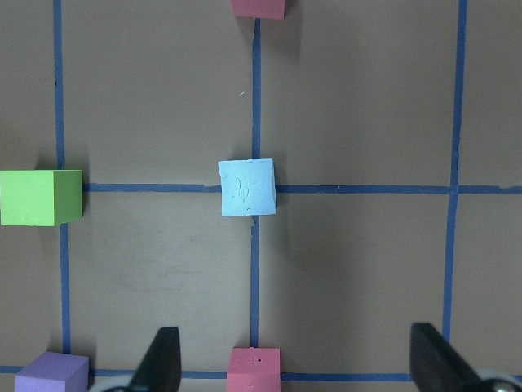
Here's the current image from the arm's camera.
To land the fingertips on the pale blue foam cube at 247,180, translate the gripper 3.1 centimeters to the left, 4.8 centimeters up and 24.8 centimeters forward.
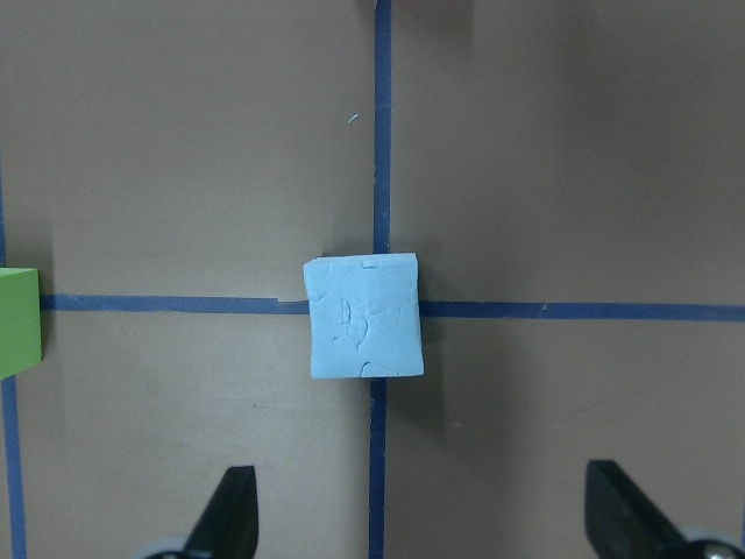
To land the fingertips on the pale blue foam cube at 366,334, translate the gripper 1.8 centimeters to the left, 1.7 centimeters up and 11.8 centimeters forward.
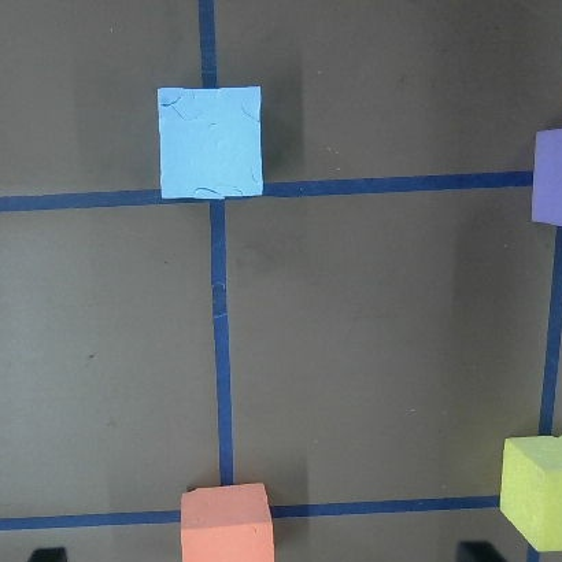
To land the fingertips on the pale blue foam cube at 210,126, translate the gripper 1.3 centimeters to the left, 14.9 centimeters up and 21.8 centimeters forward.
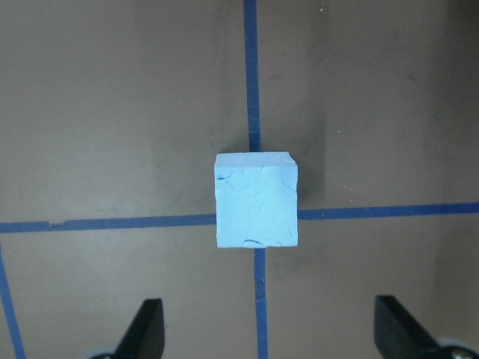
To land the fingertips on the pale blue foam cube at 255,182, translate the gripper 0.2 centimeters to the left, 4.6 centimeters up and 8.8 centimeters forward.
